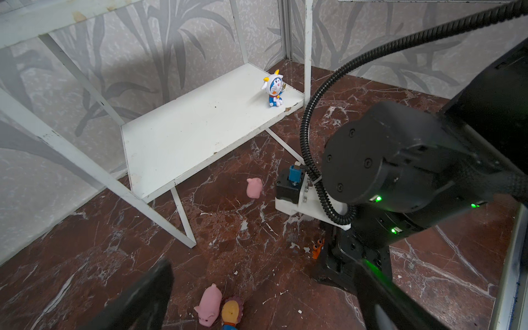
With a dark bar growing down from the image's top, would the pink pig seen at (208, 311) stay uncovered longer than the white-and-blue figurine?
=> yes
Holding the gripper still, which way must the pink pig be shifted, left or right as the camera sees it, to end up at the gripper?
=> right
